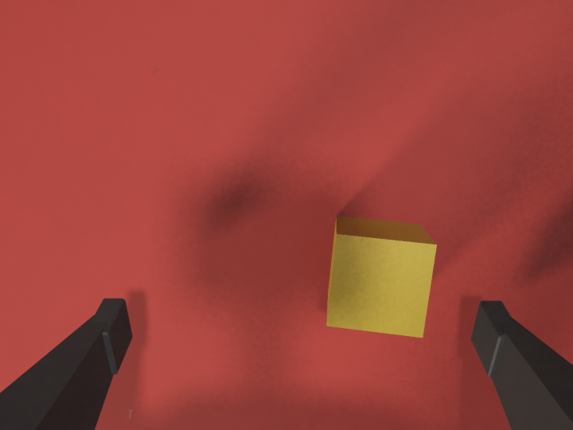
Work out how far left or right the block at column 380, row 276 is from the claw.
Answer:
Right by 21 millimeters.
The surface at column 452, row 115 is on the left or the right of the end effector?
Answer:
Right.
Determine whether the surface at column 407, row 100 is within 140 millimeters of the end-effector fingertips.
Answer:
Yes.
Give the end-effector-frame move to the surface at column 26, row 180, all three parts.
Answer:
Left by 95 millimeters, up by 29 millimeters, forward by 37 millimeters.
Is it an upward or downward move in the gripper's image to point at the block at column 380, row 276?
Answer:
Up.
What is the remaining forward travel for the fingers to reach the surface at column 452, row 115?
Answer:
31 millimeters.
